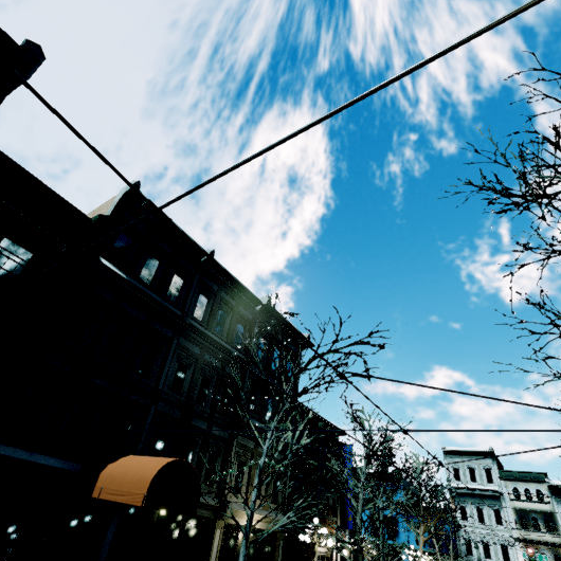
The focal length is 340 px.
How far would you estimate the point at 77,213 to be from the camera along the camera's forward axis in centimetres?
1164

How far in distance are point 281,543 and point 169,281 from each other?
14602 millimetres

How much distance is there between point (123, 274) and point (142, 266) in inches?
54.6

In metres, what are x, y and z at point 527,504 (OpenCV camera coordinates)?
(25.22, 23.03, 36.79)

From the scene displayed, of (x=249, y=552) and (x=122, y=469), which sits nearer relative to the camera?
(x=122, y=469)

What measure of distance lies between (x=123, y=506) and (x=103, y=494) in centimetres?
305

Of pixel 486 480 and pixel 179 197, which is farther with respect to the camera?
pixel 486 480

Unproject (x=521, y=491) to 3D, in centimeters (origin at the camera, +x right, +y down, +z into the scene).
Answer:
(2512, 2221, 3756)

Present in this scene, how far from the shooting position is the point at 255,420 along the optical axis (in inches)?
706

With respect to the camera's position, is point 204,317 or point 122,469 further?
point 204,317

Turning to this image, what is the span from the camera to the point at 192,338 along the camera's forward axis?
52.7ft

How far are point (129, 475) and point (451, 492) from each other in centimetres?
3975

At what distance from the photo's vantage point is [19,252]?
10386mm

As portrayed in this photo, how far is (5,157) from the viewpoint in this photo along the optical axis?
9.98 metres

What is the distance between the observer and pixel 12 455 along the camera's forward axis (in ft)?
29.7

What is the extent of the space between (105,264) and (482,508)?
46200mm

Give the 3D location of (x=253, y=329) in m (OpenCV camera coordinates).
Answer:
(-1.69, 2.90, 19.95)

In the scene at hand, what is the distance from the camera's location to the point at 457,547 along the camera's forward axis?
123 feet

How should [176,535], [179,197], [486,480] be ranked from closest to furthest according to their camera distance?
[179,197] → [176,535] → [486,480]

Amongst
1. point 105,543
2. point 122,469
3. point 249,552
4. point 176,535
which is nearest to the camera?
point 122,469

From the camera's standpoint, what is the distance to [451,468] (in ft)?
137

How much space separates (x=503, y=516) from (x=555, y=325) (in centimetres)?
3802

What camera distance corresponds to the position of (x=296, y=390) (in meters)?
22.3
